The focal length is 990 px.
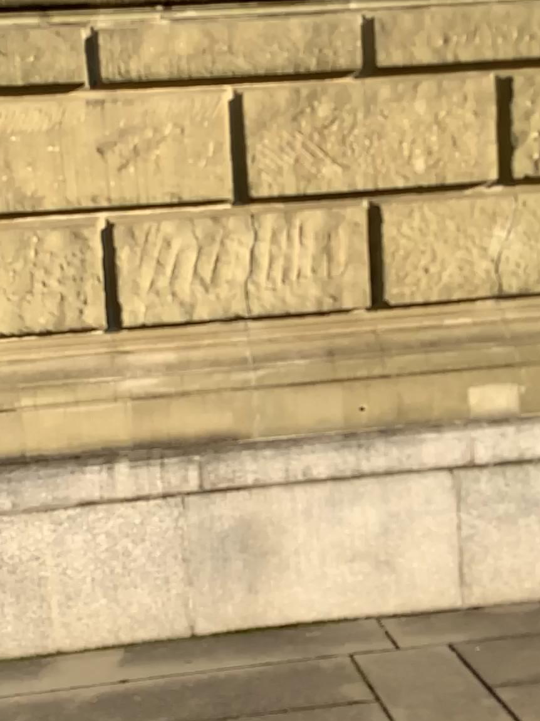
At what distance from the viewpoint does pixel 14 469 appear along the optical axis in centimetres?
405

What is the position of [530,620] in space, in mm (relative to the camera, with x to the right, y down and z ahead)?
(1066, 1063, 4128)

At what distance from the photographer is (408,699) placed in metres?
3.46

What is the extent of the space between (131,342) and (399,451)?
1.22 m

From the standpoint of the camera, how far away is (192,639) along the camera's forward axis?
4106mm

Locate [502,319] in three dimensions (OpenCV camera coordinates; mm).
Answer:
(1038, -183, 4488)

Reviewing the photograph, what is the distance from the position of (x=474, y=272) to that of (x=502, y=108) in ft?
2.37

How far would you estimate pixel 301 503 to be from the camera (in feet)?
13.7

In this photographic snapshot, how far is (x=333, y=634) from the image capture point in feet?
13.4

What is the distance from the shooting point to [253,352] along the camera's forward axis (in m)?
4.26

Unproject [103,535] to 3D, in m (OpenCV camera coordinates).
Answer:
(-0.68, 0.72, 4.03)

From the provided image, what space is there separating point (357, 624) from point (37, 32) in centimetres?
278

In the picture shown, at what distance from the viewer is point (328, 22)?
4188 mm

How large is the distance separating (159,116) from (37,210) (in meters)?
0.64

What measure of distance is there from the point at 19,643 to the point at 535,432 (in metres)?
2.37

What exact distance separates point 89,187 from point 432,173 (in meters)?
1.49

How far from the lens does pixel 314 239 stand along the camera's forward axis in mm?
4301

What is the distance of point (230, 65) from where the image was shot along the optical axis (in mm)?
4129
